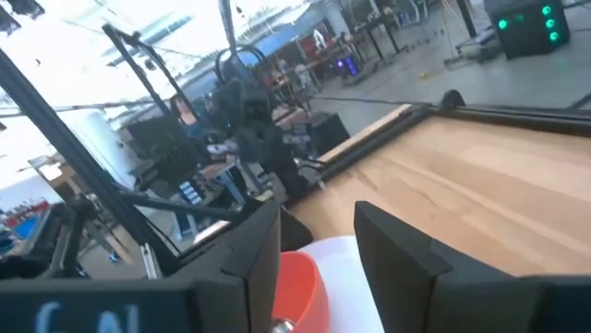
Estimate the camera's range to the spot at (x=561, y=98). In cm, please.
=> 195.8 cm
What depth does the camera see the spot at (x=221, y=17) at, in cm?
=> 358.5 cm
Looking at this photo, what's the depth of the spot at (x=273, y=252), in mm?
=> 86 mm
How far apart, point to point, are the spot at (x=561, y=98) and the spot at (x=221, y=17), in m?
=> 3.360 m
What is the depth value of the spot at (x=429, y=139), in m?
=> 0.618 m
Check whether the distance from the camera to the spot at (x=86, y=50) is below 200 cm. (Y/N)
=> N
